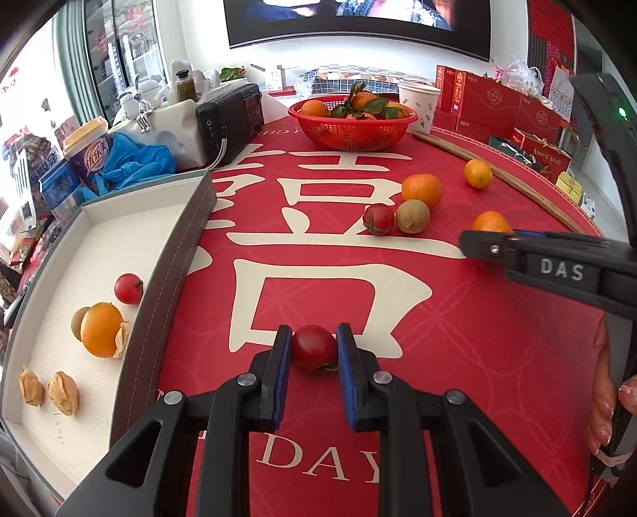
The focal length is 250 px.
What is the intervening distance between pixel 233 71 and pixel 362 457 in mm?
2044

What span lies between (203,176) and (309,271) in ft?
0.418

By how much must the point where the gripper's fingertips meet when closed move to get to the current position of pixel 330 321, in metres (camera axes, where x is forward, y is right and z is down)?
(0.005, 0.010, -0.007)

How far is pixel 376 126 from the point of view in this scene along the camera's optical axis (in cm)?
22.5

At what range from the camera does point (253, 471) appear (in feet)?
0.276

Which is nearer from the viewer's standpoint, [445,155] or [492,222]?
[492,222]

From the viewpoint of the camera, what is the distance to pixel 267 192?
22.3 cm

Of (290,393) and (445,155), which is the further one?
(445,155)

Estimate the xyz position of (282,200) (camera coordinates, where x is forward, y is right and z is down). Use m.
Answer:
(0.213, -0.027, -0.065)

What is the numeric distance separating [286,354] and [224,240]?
124mm

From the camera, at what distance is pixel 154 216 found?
213mm

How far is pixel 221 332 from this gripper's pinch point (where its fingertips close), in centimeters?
5.4

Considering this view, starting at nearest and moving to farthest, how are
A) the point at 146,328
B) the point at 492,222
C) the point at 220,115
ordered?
1. the point at 146,328
2. the point at 492,222
3. the point at 220,115

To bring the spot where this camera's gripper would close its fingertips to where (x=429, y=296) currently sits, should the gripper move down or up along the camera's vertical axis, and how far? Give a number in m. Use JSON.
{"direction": "up", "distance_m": 0.019}

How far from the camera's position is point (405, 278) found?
0.149 m

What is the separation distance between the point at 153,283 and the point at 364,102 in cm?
27.9

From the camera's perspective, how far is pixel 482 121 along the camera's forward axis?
0.903 m

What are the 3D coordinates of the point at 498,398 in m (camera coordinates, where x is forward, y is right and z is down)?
(0.093, 0.103, 0.070)

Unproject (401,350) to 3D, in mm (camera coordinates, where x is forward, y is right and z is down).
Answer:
(120, 48, 42)

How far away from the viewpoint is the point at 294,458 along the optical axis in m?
0.089

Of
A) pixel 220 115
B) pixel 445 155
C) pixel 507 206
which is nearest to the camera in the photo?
pixel 507 206

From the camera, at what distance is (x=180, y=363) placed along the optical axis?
0.121 m

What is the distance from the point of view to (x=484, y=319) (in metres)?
0.125

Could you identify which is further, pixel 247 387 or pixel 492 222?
pixel 492 222

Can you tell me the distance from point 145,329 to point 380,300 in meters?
0.136

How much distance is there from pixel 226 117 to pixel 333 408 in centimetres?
30.5

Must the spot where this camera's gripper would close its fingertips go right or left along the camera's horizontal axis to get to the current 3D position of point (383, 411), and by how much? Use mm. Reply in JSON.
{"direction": "right", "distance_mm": 22}
